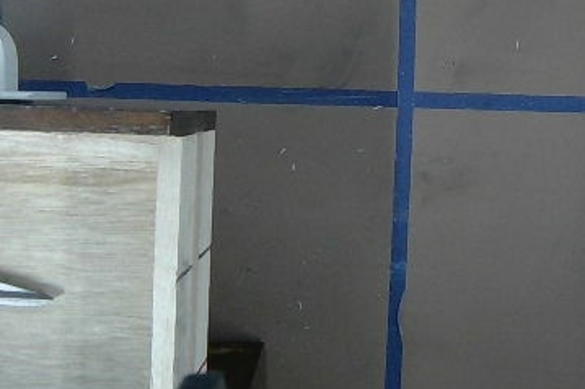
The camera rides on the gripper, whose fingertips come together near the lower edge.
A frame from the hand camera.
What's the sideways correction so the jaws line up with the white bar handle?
Left by 16.9 centimetres.
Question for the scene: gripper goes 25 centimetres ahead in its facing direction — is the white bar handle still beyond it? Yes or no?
No.
